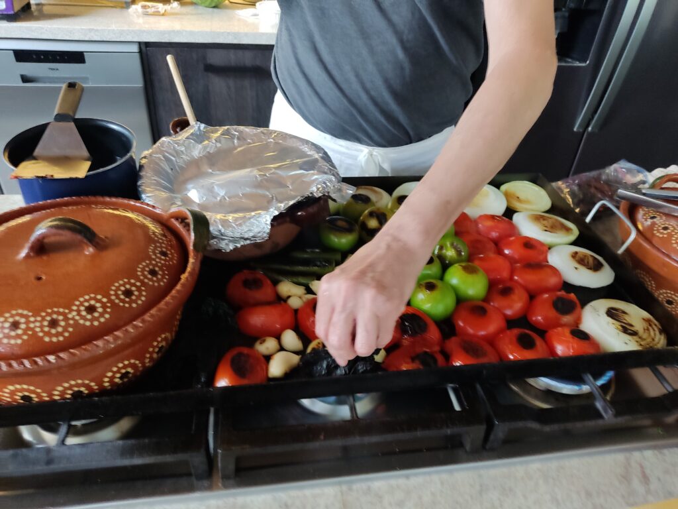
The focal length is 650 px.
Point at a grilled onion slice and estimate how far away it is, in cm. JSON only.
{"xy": [622, 326], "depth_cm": 76.5}
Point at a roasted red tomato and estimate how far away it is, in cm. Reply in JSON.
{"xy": [412, 358], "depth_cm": 71.6}
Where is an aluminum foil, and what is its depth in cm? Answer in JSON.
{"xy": [236, 177], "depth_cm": 86.5}
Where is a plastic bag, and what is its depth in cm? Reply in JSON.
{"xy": [601, 185], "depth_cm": 102.8}
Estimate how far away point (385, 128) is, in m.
1.073
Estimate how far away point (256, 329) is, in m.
0.753
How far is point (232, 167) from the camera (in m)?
0.893
